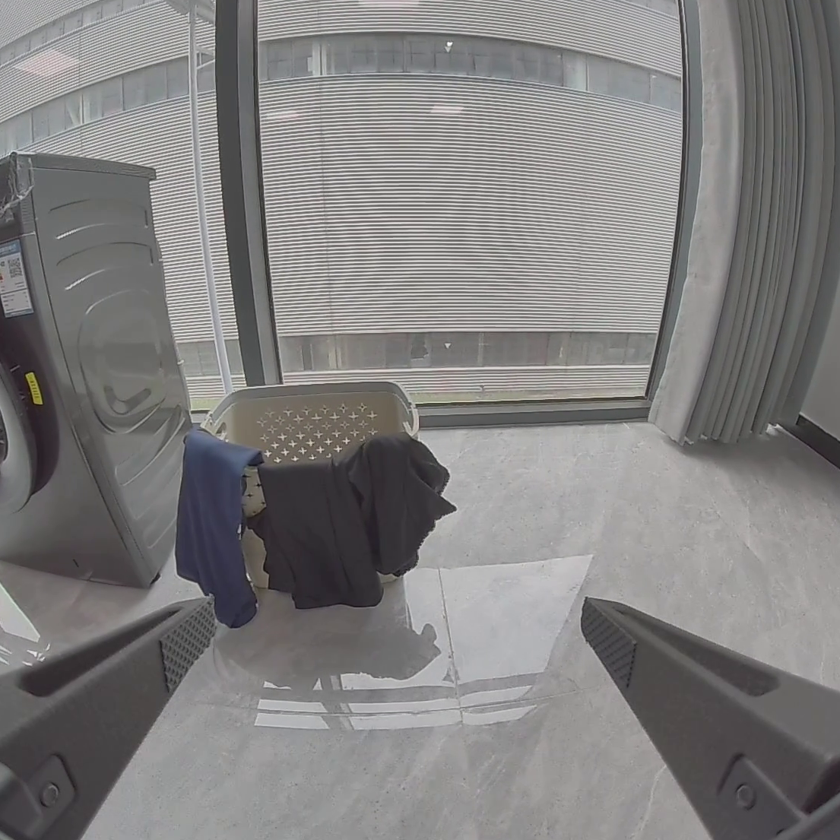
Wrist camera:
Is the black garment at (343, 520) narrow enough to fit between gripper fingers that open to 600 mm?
Yes.
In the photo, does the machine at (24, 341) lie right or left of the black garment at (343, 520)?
Left.
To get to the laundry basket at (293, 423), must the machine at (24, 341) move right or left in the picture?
Right.
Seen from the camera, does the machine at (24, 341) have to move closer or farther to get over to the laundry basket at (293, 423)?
Farther.
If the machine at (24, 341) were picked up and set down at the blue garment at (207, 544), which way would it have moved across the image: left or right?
Right.
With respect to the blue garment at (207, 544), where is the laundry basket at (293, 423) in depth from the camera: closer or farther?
Farther.
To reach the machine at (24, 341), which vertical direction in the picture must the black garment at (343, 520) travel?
Up.
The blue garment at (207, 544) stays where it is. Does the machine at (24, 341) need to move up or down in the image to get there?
Down.
